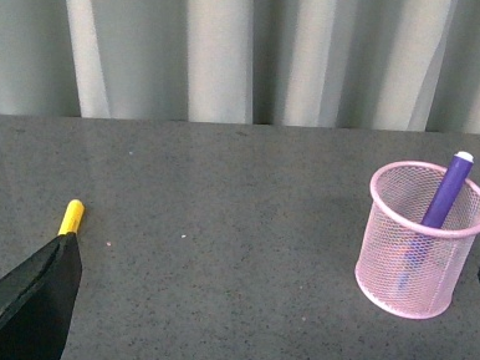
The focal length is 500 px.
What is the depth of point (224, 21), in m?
0.587
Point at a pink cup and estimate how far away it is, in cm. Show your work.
Location: (408, 269)
Endpoints: (379, 305), (446, 169)
Apparent span = √((446 − 379)² + (305 − 169)²) = 152 px
Actual span ≈ 12.3 cm
Depth = focal length × actual span ÷ apparent span = 500 × 12.3 ÷ 152 = 40.5 cm
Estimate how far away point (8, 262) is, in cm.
43.2
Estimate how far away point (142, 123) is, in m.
0.661
